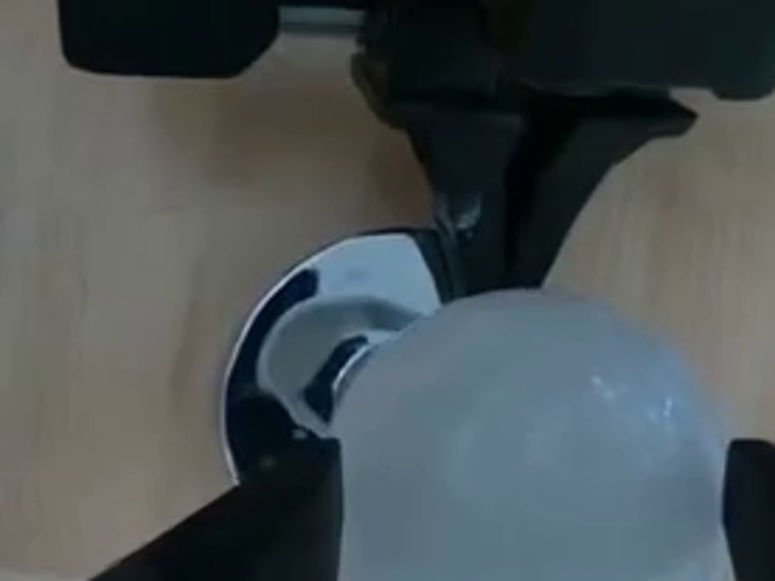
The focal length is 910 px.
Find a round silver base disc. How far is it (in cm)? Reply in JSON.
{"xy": [363, 290], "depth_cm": 24.8}
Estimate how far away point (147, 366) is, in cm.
24.6
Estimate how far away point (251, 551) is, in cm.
7.6
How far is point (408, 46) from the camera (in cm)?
18.1
